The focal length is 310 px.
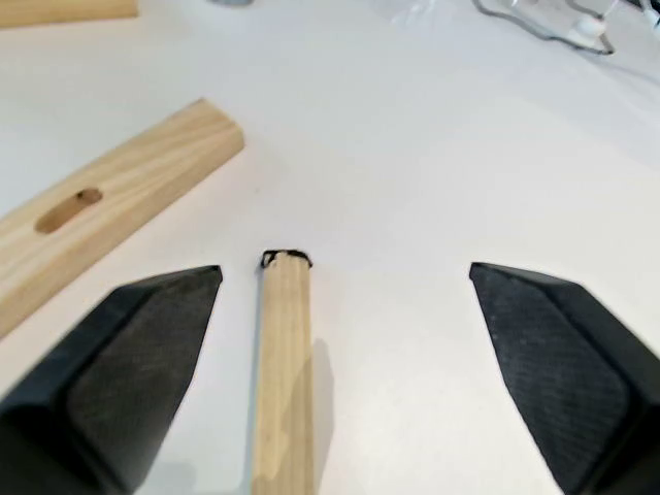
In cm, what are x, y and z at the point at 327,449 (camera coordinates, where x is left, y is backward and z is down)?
(0.4, -13.5, 8.1)

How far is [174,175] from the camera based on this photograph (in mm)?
166

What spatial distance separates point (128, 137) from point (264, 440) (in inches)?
7.57

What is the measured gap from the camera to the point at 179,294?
2.99 inches

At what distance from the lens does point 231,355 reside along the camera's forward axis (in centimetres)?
14.6

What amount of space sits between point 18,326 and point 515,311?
0.18 meters

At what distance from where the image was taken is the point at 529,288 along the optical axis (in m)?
0.07

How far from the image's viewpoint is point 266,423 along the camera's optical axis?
0.13 meters

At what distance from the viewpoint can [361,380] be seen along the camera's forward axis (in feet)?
0.51

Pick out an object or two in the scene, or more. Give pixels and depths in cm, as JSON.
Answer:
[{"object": "crossbar", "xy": [283, 382], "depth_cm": 13.6}]

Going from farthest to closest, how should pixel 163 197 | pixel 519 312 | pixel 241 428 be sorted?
pixel 163 197
pixel 241 428
pixel 519 312

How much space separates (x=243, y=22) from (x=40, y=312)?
0.969ft

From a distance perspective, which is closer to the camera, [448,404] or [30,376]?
[30,376]

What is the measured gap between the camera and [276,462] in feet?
0.40

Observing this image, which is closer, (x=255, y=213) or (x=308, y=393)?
(x=308, y=393)

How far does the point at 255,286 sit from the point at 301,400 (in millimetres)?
63

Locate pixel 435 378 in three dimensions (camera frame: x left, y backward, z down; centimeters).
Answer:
(-5.2, -16.3, 6.1)

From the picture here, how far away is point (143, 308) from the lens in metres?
0.06
